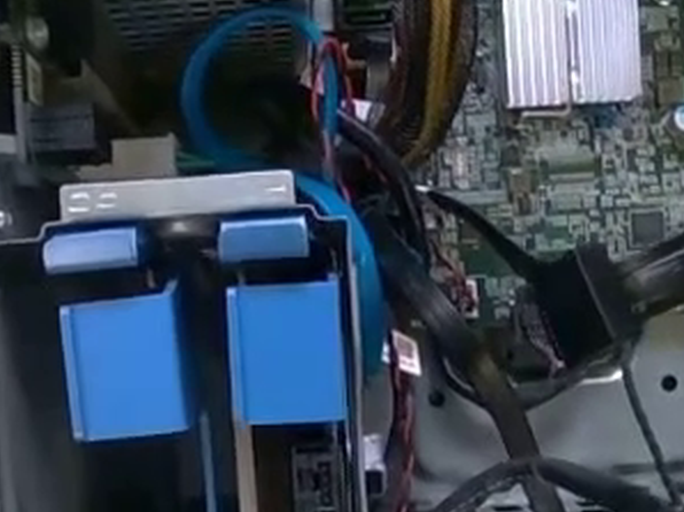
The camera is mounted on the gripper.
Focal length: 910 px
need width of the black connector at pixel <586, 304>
2.6 cm wide.
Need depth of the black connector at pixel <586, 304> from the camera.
About 29.3 cm.
